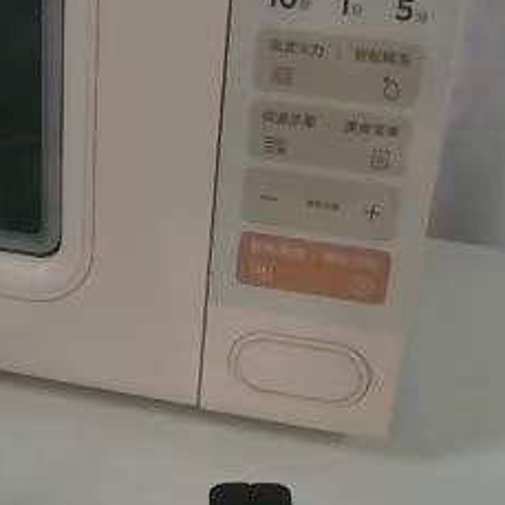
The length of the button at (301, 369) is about 5.8cm.
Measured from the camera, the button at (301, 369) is 35.8cm away.
